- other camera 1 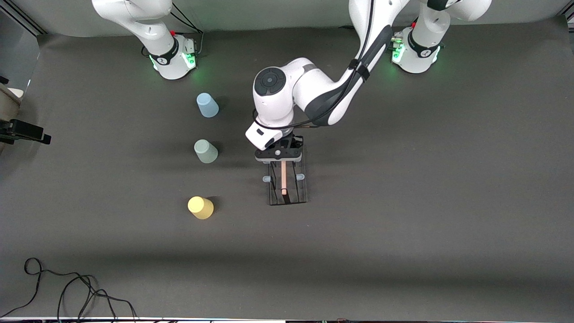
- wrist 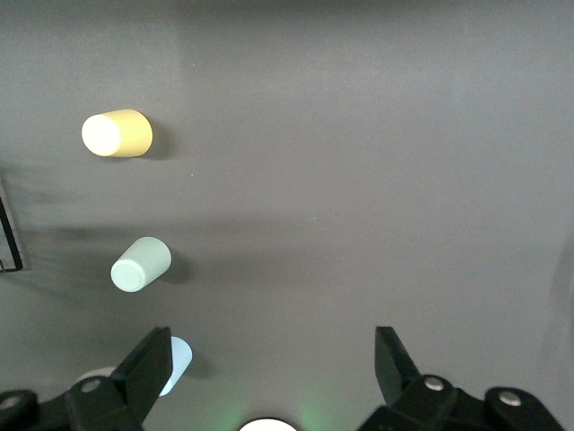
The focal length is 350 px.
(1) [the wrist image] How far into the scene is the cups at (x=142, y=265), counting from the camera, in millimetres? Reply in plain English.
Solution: Looking through the camera, the cups at (x=142, y=265) is about 542 mm away.
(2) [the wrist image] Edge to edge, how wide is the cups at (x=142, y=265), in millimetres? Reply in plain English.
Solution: The span of the cups at (x=142, y=265) from edge to edge is 66 mm.
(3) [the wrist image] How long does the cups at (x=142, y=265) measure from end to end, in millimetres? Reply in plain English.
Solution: Physically, the cups at (x=142, y=265) is about 104 mm in length.
